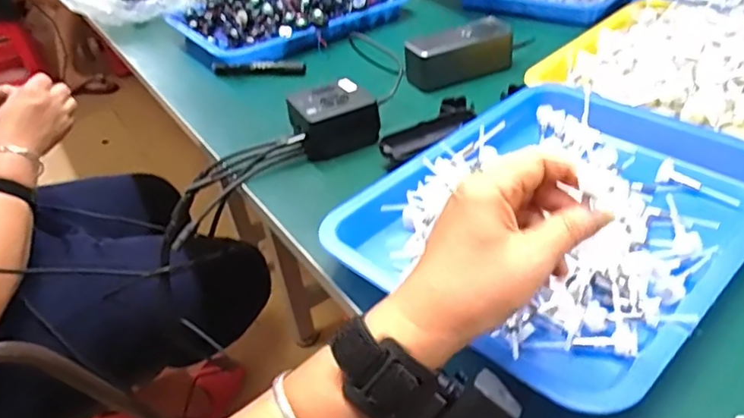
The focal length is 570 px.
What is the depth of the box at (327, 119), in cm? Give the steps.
Edges: (293, 131), (378, 105)
True span ≈ 9.2 cm
Span in pixels = √((378 - 293)² + (131 - 105)²) = 89 px
Distance = focal length · true span / span in pixels = 570 · 9.2 / 89 = 58.9 cm
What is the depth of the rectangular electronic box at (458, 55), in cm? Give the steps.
Edges: (405, 71), (512, 38)
True span ≈ 13.7 cm
Span in pixels = √((512 - 405)² + (71 - 38)²) = 112 px
Distance = focal length · true span / span in pixels = 570 · 13.7 / 112 = 69.7 cm
